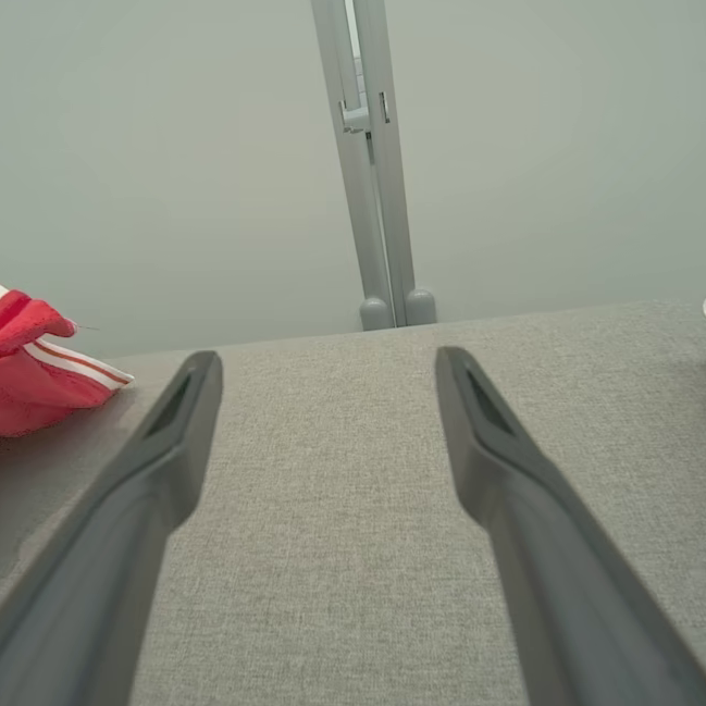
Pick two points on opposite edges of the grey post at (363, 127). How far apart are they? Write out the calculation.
Physical size ≈ 7.9 cm
Opposite edges: (333, 133), (397, 122)
Size in pixels = √((397 - 333)² + (133 - 122)²) = 65 px
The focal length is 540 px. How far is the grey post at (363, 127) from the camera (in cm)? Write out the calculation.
Depth = focal length × physical size / size in pixels = 540 × 7.9 / 65 = 65.6 cm
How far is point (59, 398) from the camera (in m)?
0.33
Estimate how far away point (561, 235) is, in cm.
68.7
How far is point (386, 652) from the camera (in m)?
0.21
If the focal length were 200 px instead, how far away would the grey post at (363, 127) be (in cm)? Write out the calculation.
Depth = focal length × physical size / size in pixels = 200 × 7.9 / 65 = 24.3 cm
